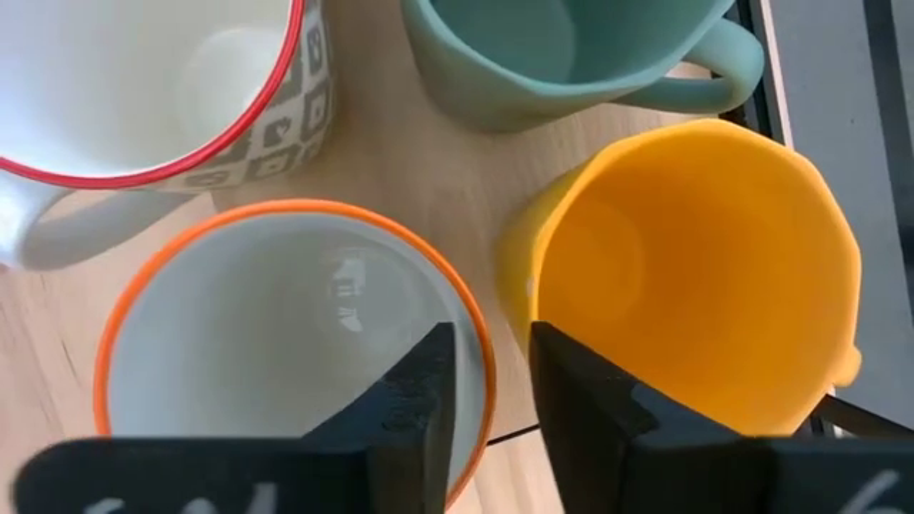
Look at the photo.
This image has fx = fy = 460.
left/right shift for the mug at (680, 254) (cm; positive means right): +8
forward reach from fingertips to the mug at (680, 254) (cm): 7
